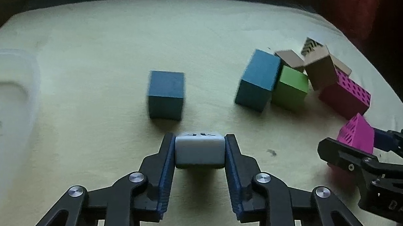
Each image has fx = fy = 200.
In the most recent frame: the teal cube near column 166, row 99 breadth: 0.028 m
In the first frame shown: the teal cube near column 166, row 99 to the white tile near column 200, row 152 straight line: 0.058 m
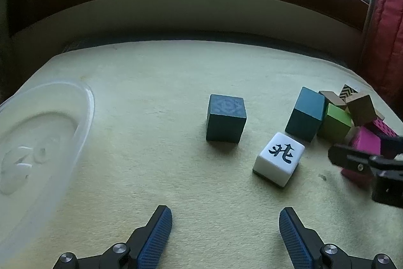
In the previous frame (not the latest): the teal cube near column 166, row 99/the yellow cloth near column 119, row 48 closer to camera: the teal cube
